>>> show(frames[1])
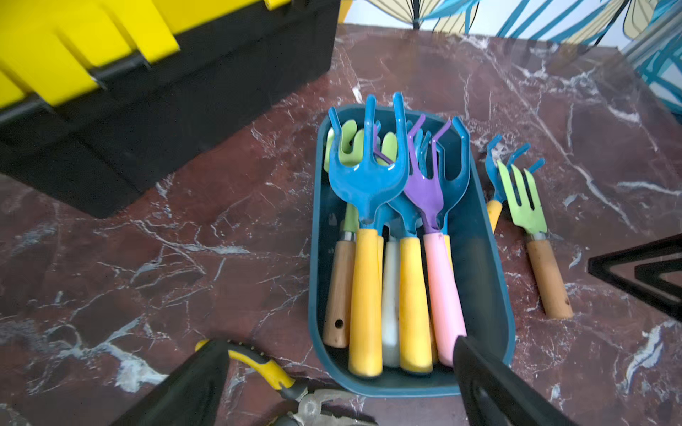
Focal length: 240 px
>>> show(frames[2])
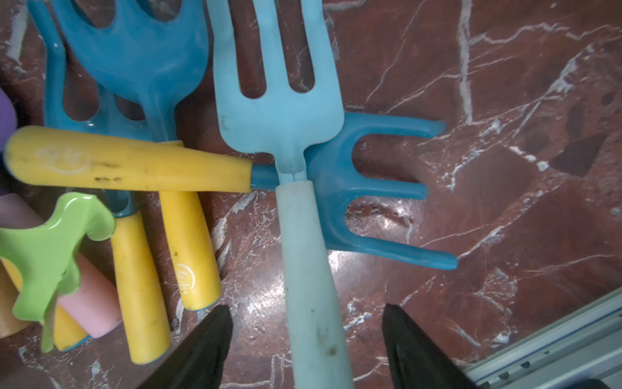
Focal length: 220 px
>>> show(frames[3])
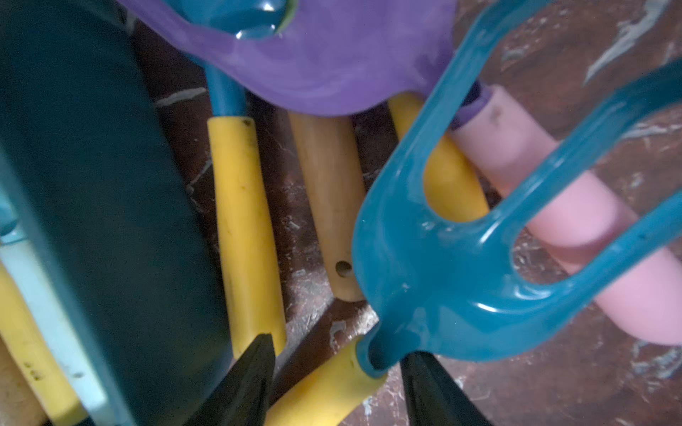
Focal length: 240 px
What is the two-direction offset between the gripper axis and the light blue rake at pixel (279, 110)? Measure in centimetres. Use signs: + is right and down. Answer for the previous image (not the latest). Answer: -1.4, -7.2
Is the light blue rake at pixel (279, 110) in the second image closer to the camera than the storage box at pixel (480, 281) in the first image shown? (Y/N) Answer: Y.
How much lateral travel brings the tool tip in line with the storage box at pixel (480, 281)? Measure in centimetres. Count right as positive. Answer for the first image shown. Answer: 13.0
